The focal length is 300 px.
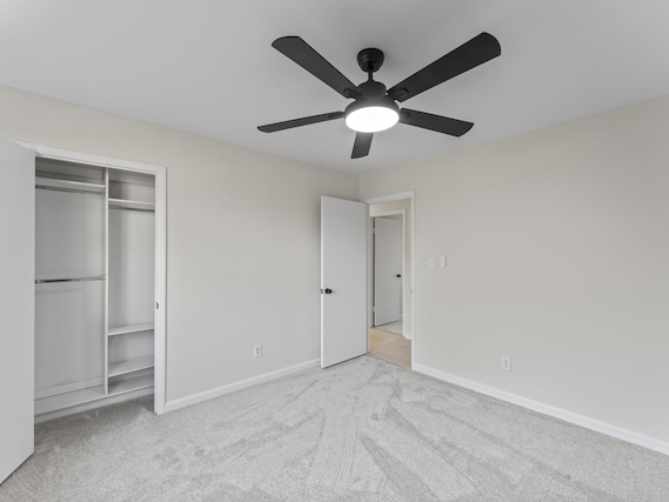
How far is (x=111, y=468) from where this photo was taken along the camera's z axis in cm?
192

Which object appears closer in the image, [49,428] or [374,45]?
[374,45]

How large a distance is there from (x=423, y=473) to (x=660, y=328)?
186 cm

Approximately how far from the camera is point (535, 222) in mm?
2511

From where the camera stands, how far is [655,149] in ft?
6.42

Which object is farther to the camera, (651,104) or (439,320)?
(439,320)

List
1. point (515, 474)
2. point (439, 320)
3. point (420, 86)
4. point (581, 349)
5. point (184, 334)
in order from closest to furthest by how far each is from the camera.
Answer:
point (420, 86) → point (515, 474) → point (581, 349) → point (184, 334) → point (439, 320)

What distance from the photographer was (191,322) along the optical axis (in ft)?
8.95

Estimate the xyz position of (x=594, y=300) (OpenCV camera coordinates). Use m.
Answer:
(1.98, 0.38, 2.21)

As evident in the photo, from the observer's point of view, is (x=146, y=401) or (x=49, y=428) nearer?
(x=49, y=428)

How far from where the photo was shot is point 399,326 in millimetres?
5473

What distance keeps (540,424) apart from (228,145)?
3586 mm

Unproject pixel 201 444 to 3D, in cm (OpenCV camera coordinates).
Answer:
(-91, 134, 212)

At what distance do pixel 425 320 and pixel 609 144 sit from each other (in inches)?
87.0

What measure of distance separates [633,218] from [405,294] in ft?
9.75

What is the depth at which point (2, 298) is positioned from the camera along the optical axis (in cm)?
184

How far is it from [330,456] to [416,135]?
2.60 metres

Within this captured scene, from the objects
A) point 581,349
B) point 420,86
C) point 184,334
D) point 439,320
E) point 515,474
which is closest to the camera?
point 420,86

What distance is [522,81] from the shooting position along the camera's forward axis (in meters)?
1.83

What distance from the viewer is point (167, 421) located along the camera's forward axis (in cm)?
244

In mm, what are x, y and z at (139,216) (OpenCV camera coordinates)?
(-1904, -334, 3038)

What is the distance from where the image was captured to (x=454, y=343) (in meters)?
3.06

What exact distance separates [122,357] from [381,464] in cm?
266
